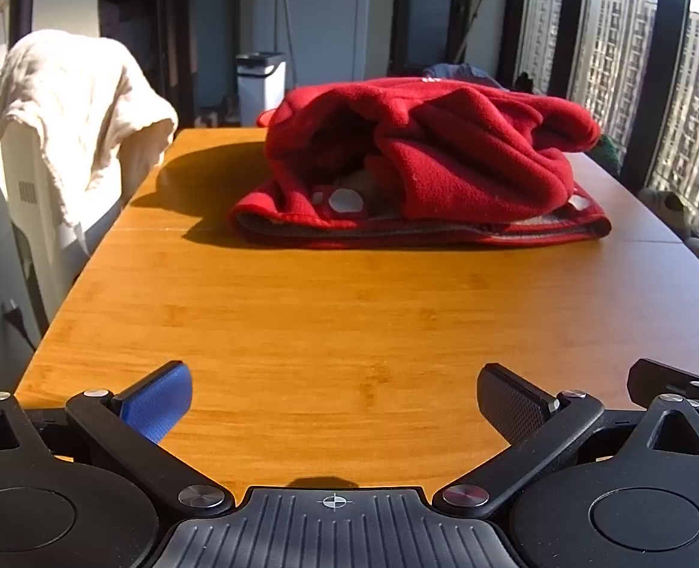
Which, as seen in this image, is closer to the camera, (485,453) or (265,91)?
(485,453)

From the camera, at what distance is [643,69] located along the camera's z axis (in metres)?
1.144

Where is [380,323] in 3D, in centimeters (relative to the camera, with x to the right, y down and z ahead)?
(2.0, 2.5, 28.2)

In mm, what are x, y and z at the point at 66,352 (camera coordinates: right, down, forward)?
(-167, 43, 228)

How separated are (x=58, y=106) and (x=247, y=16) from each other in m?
2.173

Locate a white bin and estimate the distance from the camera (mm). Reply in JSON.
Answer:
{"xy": [261, 87], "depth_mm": 1784}

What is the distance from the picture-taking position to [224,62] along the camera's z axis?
214.5cm

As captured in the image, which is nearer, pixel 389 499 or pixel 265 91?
pixel 389 499

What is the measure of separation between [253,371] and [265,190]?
17.3cm

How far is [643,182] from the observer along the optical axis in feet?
3.919

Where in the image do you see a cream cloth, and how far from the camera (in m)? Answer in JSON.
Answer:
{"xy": [74, 114], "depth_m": 0.309}

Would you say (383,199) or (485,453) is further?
(383,199)

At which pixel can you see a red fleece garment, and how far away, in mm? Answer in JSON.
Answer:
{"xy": [427, 162], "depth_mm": 328}

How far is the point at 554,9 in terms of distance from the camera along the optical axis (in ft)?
5.506

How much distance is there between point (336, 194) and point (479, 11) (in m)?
2.354

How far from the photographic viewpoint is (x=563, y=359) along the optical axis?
266mm

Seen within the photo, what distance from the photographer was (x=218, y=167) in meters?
0.450

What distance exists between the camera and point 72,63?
0.300m

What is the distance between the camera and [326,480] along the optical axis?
191mm

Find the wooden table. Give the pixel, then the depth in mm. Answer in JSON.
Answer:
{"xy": [332, 330], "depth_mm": 274}

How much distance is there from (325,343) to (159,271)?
0.439 ft
